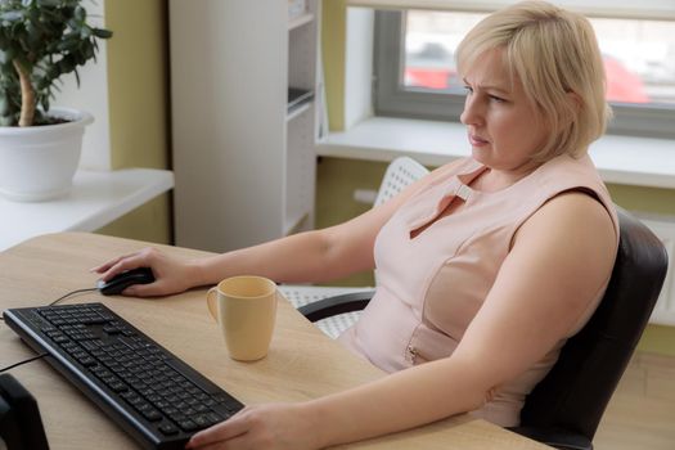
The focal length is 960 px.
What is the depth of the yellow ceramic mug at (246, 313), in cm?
131.0
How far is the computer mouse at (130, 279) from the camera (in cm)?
155.0
